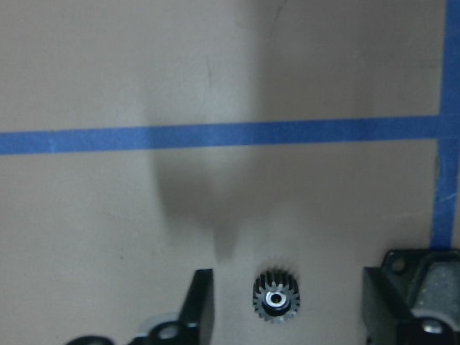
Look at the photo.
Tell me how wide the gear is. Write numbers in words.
Twenty-one millimetres.
